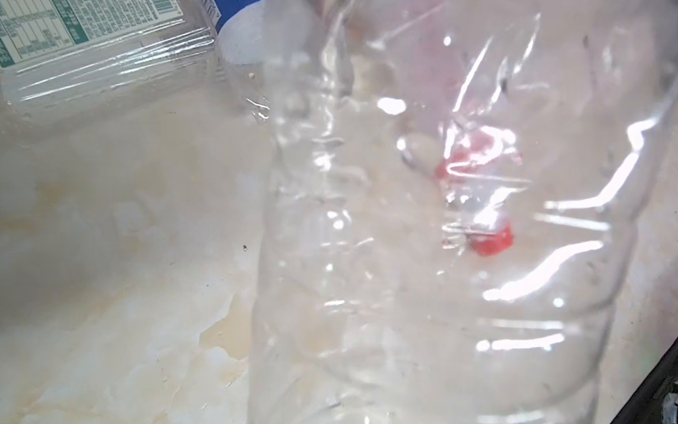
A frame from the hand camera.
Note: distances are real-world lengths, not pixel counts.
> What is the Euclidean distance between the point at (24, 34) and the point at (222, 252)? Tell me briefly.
approx 12.2 cm
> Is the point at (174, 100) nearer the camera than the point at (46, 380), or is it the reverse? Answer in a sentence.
The point at (46, 380) is the nearer one.
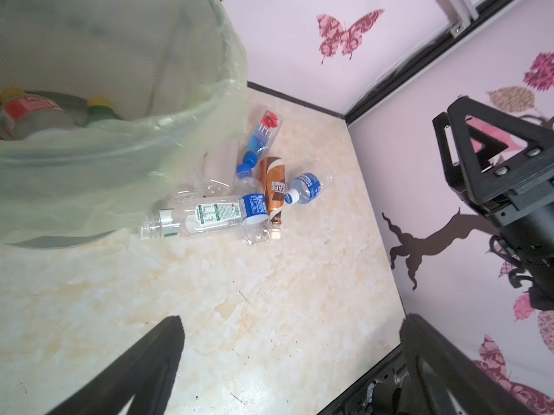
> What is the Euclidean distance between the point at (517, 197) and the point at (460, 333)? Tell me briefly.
approx 67.6 cm
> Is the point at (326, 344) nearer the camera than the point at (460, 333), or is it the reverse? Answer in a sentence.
The point at (326, 344) is the nearer one.
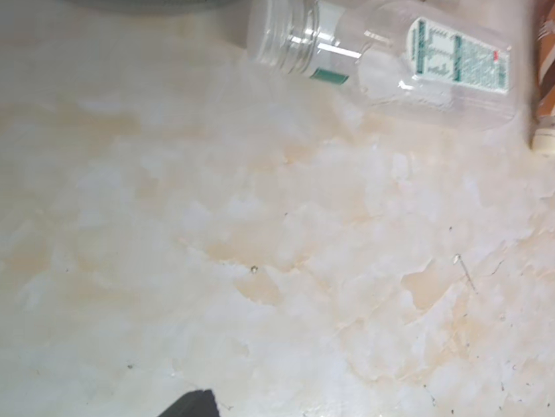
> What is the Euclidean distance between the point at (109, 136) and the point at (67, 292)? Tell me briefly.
approx 6.7 cm
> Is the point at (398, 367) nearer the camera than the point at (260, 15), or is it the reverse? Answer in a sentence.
The point at (260, 15) is the nearer one.
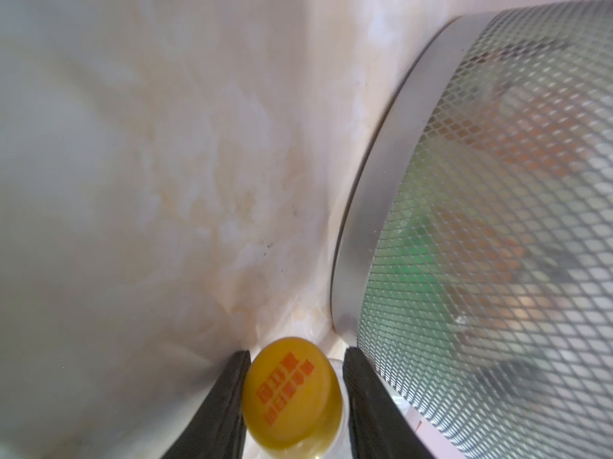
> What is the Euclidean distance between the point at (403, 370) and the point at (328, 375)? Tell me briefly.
approx 5.7 cm
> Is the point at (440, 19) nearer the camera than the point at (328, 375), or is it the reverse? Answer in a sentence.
The point at (328, 375) is the nearer one.
